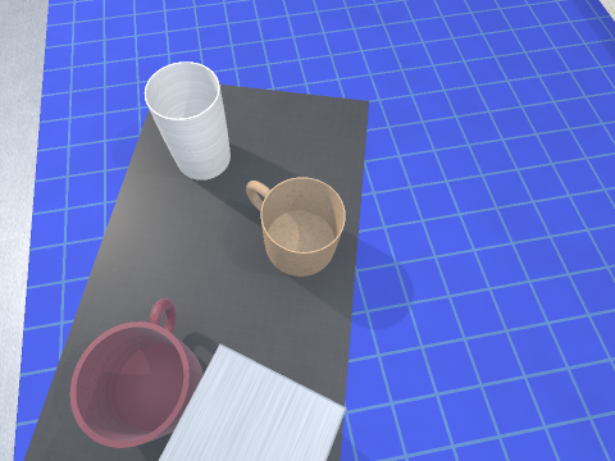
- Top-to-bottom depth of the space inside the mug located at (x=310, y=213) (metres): 0.066 m
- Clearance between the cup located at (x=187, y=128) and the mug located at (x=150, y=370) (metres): 0.148 m
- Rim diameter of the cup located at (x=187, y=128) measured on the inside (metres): 0.067 m
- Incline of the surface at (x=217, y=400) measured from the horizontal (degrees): 0°
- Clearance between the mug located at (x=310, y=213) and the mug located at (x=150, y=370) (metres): 0.101 m
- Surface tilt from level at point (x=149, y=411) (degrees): 0°
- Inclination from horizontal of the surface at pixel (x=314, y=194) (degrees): 89°
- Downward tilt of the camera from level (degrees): 66°
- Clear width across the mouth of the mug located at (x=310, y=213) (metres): 0.075 m
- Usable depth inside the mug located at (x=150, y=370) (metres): 0.071 m
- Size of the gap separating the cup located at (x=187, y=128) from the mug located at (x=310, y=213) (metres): 0.052 m
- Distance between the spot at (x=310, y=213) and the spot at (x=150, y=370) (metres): 0.225 m
